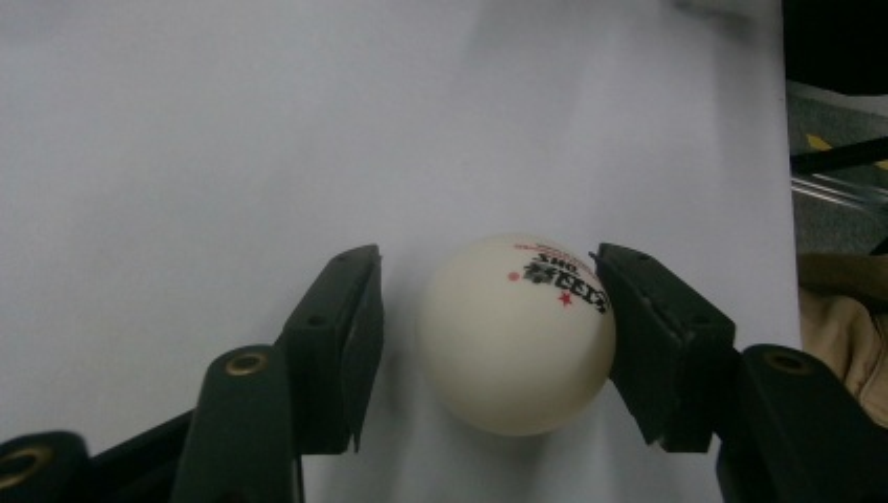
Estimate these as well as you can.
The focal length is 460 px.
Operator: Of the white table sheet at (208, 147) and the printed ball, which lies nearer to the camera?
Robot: printed ball
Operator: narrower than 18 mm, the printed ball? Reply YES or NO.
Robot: NO.
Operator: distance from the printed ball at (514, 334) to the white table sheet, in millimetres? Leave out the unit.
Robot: 117
